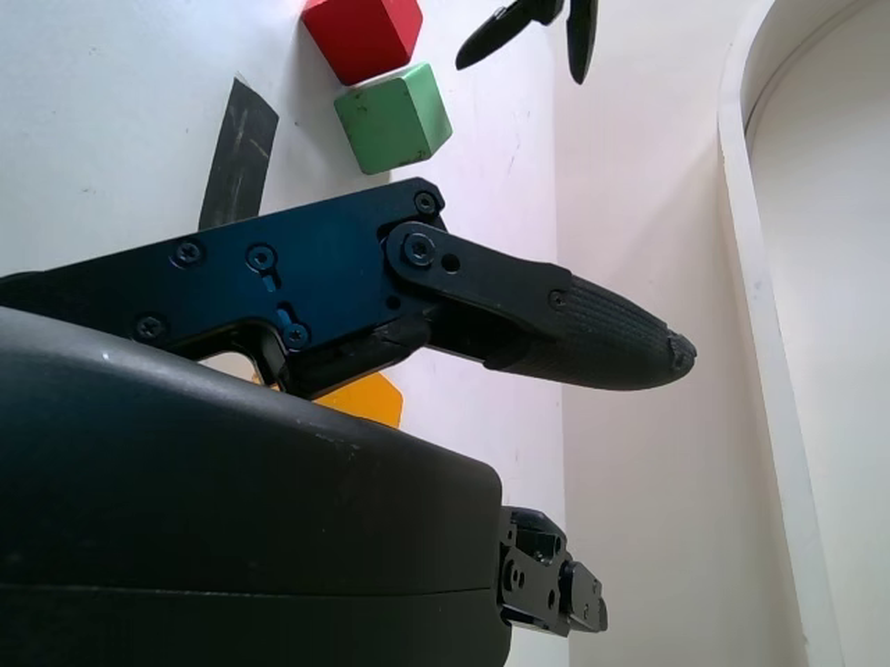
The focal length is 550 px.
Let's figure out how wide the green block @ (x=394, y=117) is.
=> Edge to edge, the green block @ (x=394, y=117) spans 59 millimetres.
